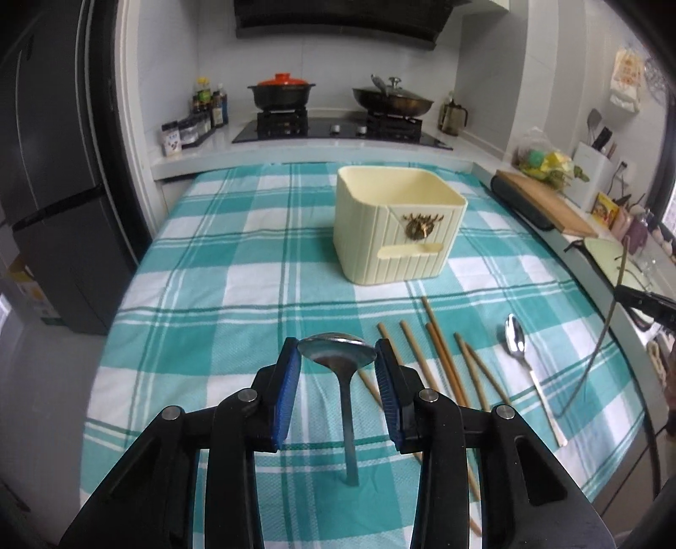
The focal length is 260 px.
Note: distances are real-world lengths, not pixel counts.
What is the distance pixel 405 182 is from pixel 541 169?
0.71 m

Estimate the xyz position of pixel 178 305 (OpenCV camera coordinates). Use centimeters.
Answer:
(-21.1, 3.5, 30.4)

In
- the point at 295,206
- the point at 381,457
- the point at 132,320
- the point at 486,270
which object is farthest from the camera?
the point at 295,206

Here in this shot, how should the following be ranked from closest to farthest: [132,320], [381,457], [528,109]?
[381,457] < [132,320] < [528,109]

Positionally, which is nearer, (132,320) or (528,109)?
(132,320)

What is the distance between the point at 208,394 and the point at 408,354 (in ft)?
0.73

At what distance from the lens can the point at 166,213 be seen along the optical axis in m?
0.69

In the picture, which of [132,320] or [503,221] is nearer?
[132,320]

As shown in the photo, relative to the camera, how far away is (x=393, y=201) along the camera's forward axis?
0.40m

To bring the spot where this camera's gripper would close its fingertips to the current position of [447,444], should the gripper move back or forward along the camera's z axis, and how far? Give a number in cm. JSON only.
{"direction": "back", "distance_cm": 7.6}

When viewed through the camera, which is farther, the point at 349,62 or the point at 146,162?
the point at 349,62

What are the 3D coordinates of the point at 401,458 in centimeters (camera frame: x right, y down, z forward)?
(6.1, 16.5, 19.4)

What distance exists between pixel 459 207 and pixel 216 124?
1052 millimetres

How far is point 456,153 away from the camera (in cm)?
75.7

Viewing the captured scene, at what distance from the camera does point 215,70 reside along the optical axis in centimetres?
79.1

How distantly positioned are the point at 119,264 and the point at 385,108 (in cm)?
109.2

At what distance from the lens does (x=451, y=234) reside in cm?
31.9

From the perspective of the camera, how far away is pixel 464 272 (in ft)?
1.27

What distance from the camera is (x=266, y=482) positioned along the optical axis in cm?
17.1

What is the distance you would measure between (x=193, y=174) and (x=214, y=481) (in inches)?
31.05

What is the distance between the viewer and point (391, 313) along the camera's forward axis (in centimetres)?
32.1

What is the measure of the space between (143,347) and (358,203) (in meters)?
0.31

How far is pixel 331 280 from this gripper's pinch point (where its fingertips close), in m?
0.23

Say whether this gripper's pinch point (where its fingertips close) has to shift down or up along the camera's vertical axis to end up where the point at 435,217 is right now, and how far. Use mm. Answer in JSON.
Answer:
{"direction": "up", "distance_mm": 110}

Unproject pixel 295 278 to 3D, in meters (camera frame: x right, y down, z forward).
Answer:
(-0.055, -0.002, 0.355)

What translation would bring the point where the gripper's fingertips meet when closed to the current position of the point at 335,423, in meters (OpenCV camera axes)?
(0.000, 0.101, 0.089)

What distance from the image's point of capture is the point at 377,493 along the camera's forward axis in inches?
6.66
